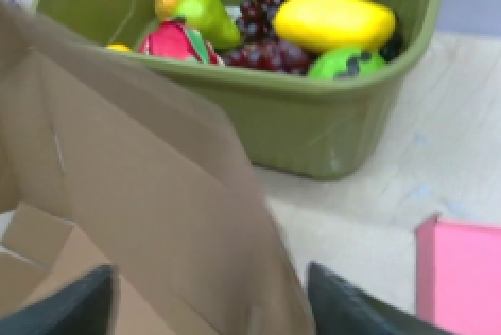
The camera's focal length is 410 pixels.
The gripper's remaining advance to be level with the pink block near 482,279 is 10.6 cm.
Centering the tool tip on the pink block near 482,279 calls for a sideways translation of 23.4 cm to the right.
